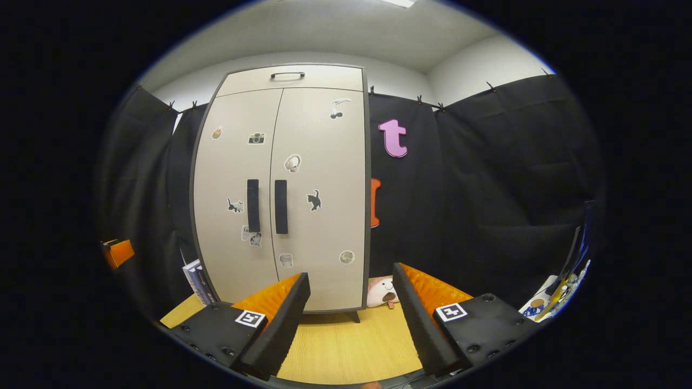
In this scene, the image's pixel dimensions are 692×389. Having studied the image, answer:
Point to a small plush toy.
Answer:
(383, 292)

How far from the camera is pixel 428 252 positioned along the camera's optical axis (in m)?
1.074

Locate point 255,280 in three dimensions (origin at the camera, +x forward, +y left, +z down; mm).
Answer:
(461, 305, 309)

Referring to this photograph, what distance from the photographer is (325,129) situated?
0.461 meters

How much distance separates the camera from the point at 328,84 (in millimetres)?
460

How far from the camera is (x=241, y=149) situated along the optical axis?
1.364 feet

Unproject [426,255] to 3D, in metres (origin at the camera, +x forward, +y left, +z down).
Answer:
(1.081, -0.568, 0.457)

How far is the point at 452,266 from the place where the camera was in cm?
88.6

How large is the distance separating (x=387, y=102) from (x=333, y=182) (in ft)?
3.622

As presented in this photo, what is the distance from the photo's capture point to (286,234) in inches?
17.80

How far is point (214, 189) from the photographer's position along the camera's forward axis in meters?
0.409

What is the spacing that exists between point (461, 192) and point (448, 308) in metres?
1.037

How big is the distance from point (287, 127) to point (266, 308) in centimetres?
49.2

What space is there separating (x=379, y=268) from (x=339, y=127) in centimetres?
107.7

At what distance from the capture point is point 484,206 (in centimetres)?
73.0

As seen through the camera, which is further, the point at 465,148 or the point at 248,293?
the point at 465,148

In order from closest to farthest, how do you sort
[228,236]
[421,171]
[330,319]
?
[228,236], [330,319], [421,171]

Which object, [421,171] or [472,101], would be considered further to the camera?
[421,171]
